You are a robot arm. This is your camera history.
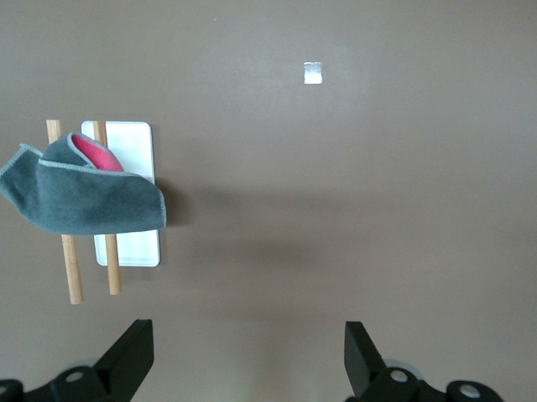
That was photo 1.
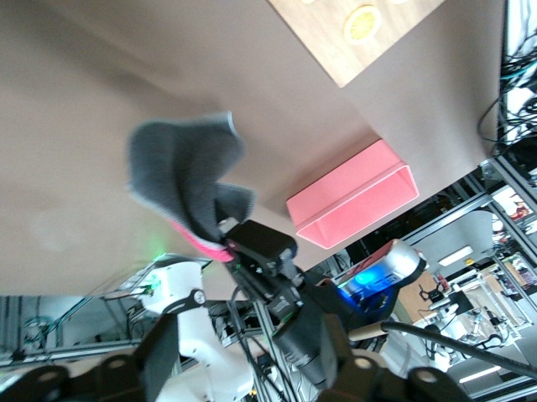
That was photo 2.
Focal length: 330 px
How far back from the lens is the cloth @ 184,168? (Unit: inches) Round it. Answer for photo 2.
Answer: 16in.
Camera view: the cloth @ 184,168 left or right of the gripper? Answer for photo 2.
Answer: Left.
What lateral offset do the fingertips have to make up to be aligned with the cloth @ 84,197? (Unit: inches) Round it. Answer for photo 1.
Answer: Left: 9in.
